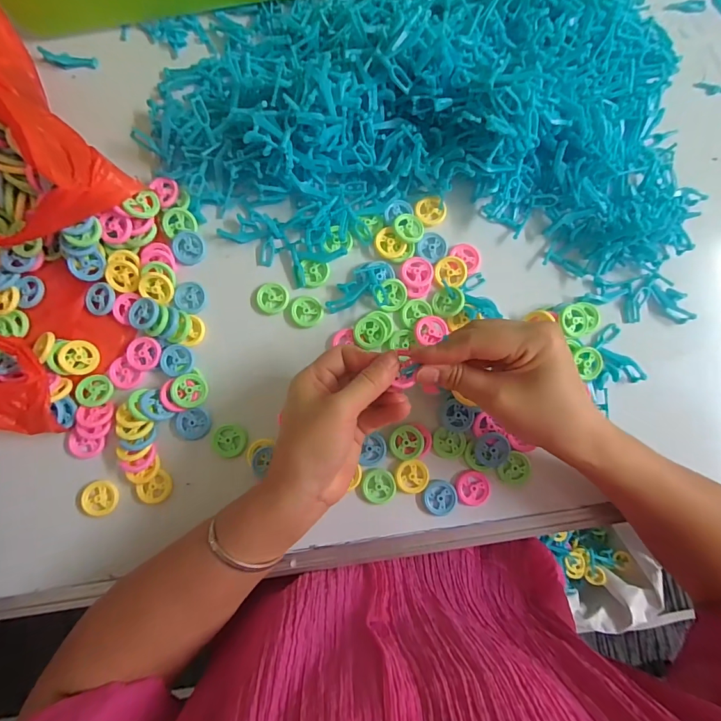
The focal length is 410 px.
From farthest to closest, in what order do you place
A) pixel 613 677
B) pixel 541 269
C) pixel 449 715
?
pixel 541 269 > pixel 613 677 > pixel 449 715

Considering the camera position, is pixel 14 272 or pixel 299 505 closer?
pixel 299 505

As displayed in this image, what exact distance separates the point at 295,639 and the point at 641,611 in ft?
1.987

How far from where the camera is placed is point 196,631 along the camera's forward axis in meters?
0.291

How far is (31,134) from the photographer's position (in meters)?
0.288

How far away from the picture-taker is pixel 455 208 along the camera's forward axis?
1.275 ft

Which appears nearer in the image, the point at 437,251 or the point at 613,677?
the point at 613,677

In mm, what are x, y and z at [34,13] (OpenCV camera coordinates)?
(-301, -321, 380)

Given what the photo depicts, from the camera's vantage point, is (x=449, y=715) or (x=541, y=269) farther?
(x=541, y=269)

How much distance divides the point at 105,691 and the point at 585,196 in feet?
1.744

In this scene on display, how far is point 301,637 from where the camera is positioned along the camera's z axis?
0.928 ft

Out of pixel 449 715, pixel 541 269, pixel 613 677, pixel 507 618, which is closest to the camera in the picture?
pixel 449 715

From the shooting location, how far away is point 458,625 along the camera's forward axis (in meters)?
0.298

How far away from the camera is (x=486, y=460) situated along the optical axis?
35.3 centimetres

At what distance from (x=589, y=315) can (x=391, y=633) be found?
0.314m

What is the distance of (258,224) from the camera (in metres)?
0.380

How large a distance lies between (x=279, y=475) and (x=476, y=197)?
1.000ft

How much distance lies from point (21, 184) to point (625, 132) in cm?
54.2

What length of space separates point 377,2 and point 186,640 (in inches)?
21.99

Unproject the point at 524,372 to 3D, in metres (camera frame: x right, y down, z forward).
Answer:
(0.105, 0.007, 0.261)

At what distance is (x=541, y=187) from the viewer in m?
0.387

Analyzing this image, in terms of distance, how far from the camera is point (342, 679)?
0.256 m

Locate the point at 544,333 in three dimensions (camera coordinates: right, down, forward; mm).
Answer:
(114, -17, 254)
